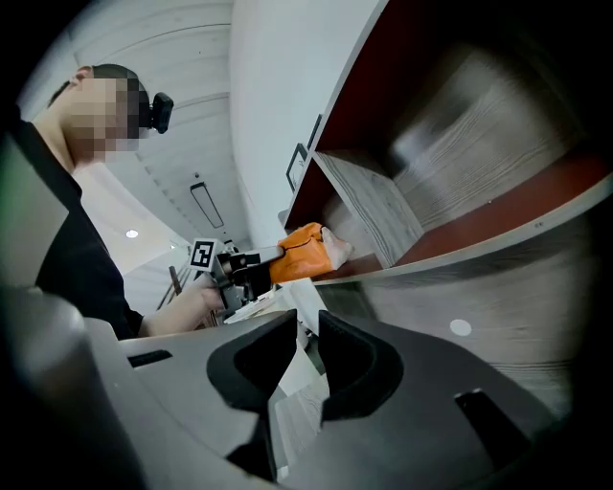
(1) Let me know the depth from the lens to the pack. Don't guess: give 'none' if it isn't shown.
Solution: 0.8ft
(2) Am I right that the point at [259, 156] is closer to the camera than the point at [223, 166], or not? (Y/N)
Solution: Y
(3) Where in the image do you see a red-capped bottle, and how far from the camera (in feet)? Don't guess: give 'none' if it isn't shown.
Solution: none
